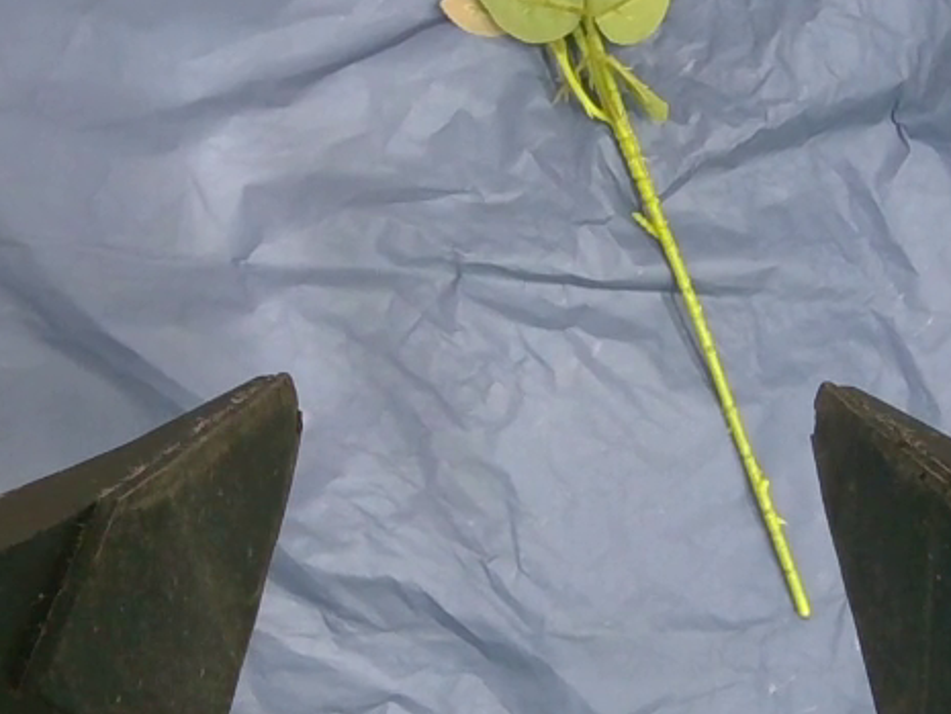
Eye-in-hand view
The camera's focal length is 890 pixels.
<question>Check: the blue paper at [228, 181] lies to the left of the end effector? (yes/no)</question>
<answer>yes</answer>
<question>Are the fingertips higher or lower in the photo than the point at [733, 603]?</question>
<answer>higher</answer>
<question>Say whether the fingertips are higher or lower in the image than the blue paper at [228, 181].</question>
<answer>lower</answer>
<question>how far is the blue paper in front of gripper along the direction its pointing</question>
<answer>about 6.3 inches</answer>
